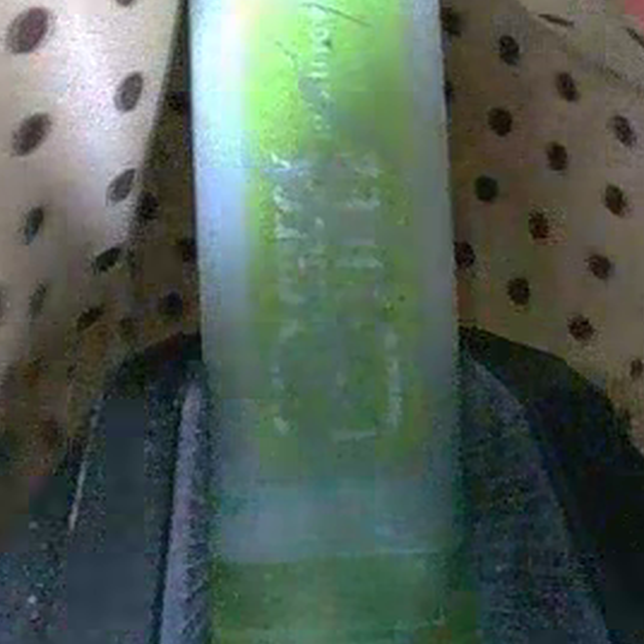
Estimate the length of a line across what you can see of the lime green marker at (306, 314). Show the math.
True span ≈ 2.2 cm
Endpoints: (202, 322), (453, 305)
Span in pixels = sqrt((453 - 202)^2 + (322 - 305)^2) = 252 px
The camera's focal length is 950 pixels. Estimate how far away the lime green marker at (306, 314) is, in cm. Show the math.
Depth = focal length * true span / span in pixels = 950 * 2.2 / 252 = 8.3 cm
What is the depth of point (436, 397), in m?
0.082
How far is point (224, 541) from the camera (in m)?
0.081
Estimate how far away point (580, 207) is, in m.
0.108
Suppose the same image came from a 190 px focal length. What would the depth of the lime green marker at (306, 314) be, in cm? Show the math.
Depth = focal length * true span / span in pixels = 190 * 2.2 / 252 = 1.7 cm
